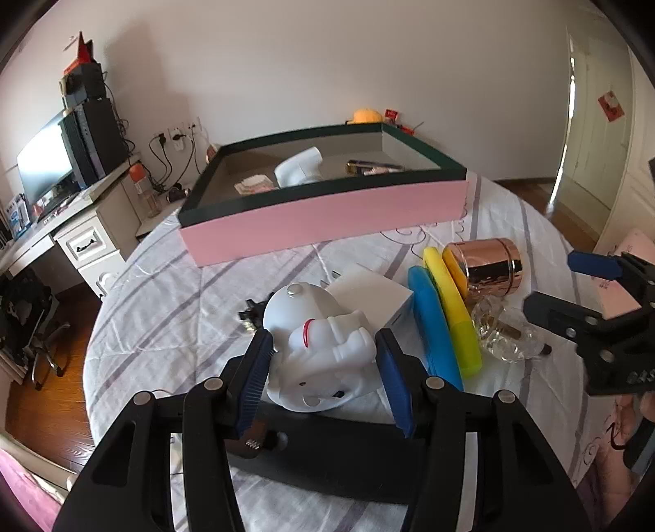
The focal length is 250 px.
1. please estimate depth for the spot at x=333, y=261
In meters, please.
0.214 meters
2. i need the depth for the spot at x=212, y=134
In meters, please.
1.053 meters
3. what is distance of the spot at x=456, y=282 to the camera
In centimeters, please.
15.8 centimeters
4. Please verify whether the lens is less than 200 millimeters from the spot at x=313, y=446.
yes
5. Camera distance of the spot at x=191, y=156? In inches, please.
42.4 inches
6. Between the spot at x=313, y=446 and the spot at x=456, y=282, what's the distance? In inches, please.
5.3 inches
